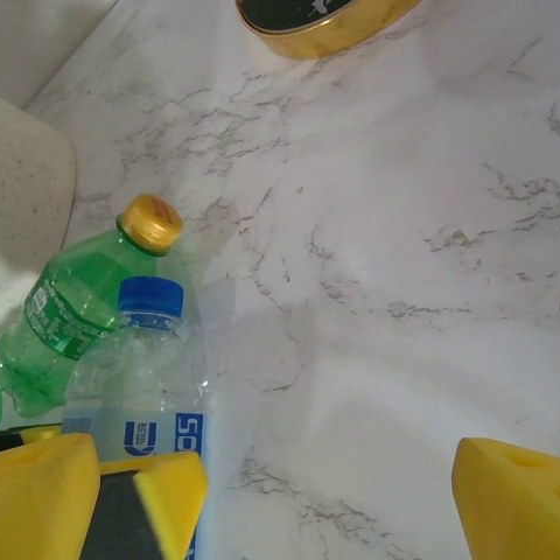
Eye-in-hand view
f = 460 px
Question: If the camera pans steadily, which direction, left or right, keeps the blue cap at <145, 294> in view the longest? Return JSON.
Answer: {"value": "left"}

Question: Suppose the green bottle at <69, 312> gets bumped rightward in the photo. Does that move it toward the centre? Return JSON.
Answer: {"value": "yes"}

